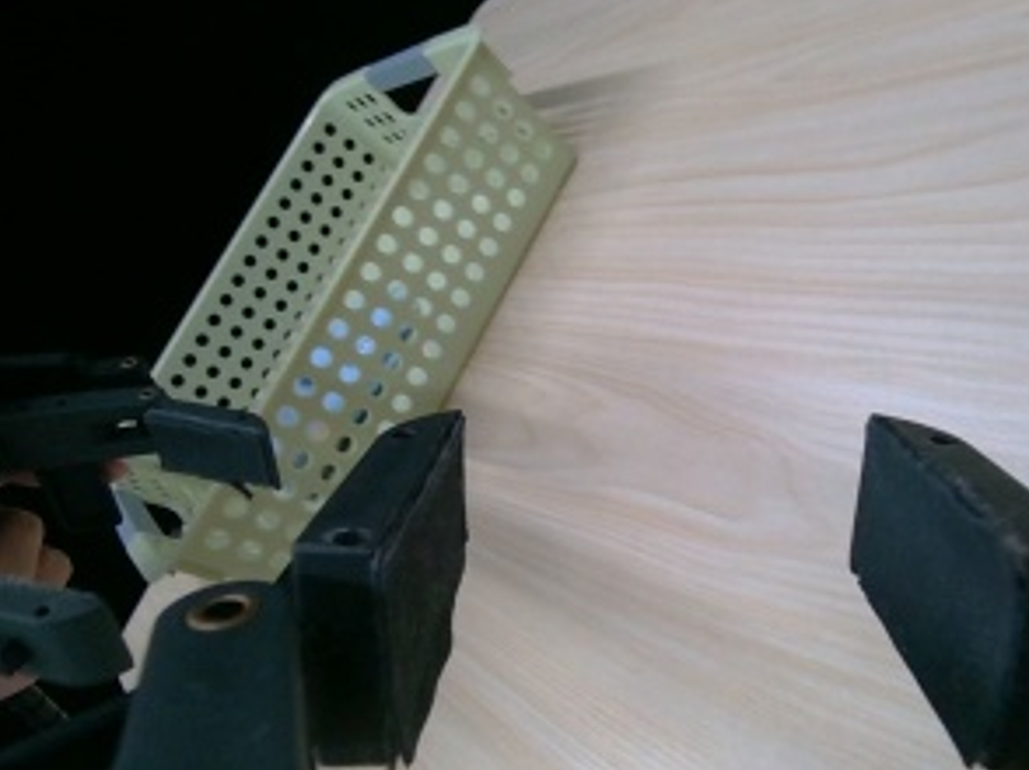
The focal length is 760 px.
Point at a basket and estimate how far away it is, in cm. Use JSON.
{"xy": [334, 327], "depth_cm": 34.3}
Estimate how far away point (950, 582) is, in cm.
8.0
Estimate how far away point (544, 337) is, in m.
0.354
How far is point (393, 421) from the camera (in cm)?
36.8
